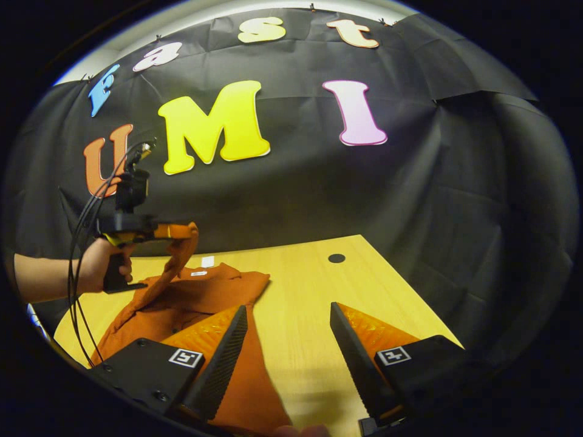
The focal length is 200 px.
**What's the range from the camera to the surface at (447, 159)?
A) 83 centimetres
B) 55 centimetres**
B

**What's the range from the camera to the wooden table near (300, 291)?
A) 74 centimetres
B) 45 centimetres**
B

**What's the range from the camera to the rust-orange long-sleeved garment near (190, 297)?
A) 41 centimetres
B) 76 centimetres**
A

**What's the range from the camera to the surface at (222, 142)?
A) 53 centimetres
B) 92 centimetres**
A

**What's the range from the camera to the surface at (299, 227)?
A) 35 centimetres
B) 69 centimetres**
B

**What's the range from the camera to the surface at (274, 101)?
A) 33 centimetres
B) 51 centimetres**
B

